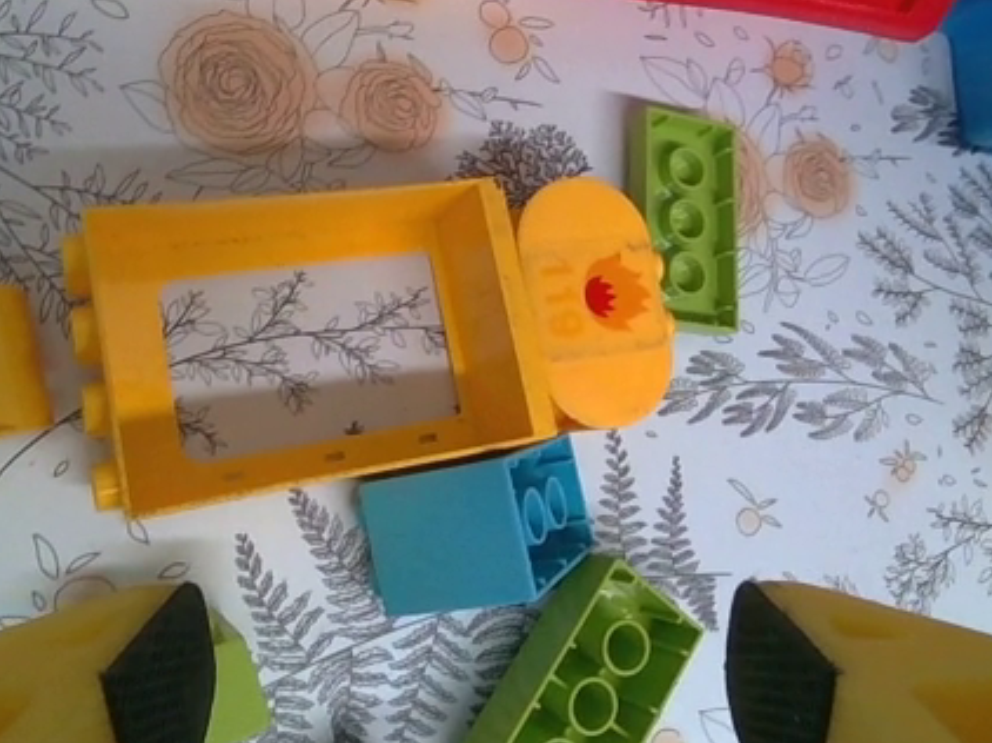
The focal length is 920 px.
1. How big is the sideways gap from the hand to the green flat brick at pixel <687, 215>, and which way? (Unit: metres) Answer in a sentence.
The arm's lateral step to align the jaws with the green flat brick at pixel <687, 215> is 0.067 m to the right.
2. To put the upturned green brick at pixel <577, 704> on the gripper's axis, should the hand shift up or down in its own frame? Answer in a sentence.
To aim directly at the upturned green brick at pixel <577, 704>, the end effector must shift, in its own frame, down.
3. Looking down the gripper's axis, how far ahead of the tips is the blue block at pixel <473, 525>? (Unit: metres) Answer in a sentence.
Looking down the gripper's axis, the fingertips are behind the blue block at pixel <473, 525> by 0.092 m.
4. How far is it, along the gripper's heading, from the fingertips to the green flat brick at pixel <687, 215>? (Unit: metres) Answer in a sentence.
To be level with the green flat brick at pixel <687, 215>, the gripper must still advance 0.184 m.
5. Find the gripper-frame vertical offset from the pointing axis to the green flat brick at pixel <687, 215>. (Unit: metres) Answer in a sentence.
For the arm to point straight at the green flat brick at pixel <687, 215>, its up/down shift in the gripper's own frame is 0.026 m down.
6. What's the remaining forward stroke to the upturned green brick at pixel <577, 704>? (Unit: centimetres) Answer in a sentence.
Only counting the approach direction, the upturned green brick at pixel <577, 704> is forward of the fingertip plane by 8.6 cm.
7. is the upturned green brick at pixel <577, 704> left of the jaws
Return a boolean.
false
